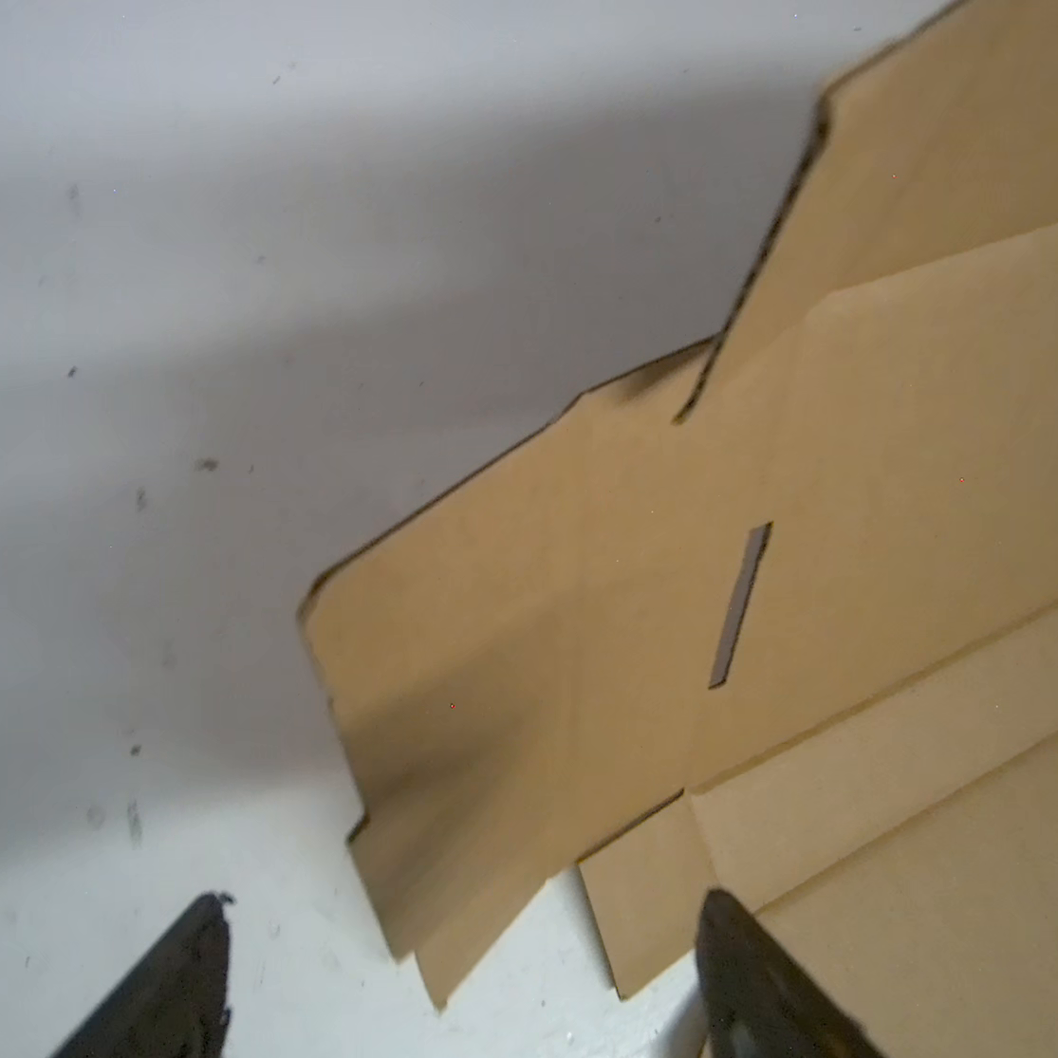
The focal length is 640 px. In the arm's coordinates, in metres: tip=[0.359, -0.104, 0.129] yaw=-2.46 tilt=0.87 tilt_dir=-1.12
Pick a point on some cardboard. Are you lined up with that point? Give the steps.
Cardboard: pixel (1042, 349)
Where the gripper would land if lowered straight down: (365, 868)
Gap right in the picture: about 0.117 m
Gap up in the picture: about 0.097 m
Picture right, in the arm's axes = (cos(yaw), sin(yaw)) = (cos(-2.46), sin(-2.46)) = (-0.777, -0.630)
Picture up, in the arm's axes = (-sin(yaw), cos(yaw)) = (0.630, -0.777)
Move = gap right * picture right + gap up * picture up = 0.117 * (-0.777, -0.630) + 0.097 * (0.630, -0.777) = (-0.030, -0.149) m
Goal = tip + move = (0.359, -0.104) + (-0.030, -0.149) = (0.329, -0.253) m
Length of the move = sqrt((-0.030)^2 + (-0.149)^2) = 0.152 m
Lined up (within 0.02 m)? 0.152 >= 0.02, so no
